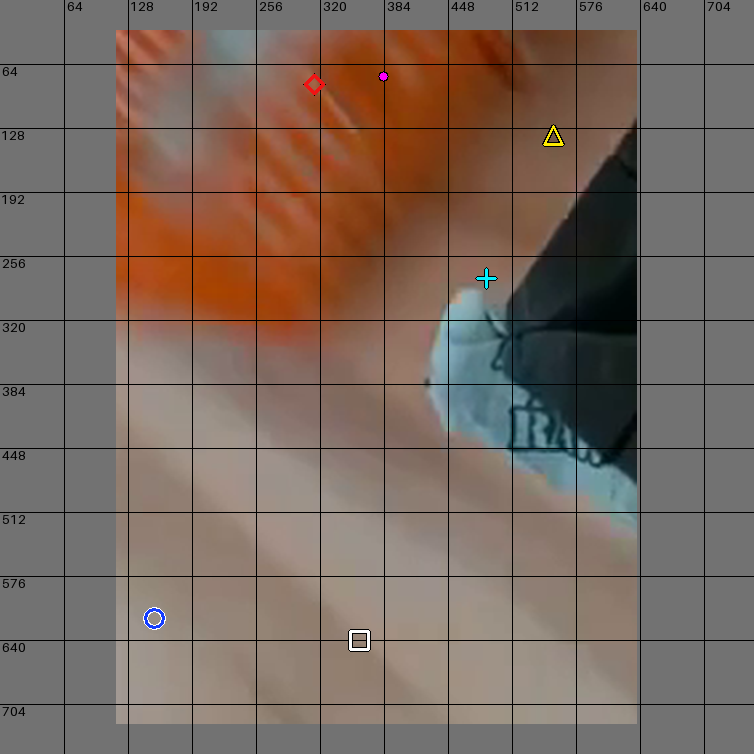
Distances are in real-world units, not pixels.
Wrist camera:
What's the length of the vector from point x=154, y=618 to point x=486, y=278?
Approximately 11.2 cm.

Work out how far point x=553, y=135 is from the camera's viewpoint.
Somewhere near 17.4 cm.

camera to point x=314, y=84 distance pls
It's 17.1 cm away.

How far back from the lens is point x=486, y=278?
Looks like 17.4 cm.

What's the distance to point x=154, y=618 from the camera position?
About 20.3 cm.

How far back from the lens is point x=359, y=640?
I'd estimate 16.7 cm.

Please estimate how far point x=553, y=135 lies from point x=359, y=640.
About 10.8 cm apart.

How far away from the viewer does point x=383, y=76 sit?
17.8 cm.

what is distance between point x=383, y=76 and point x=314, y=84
Looks like 1.6 cm.

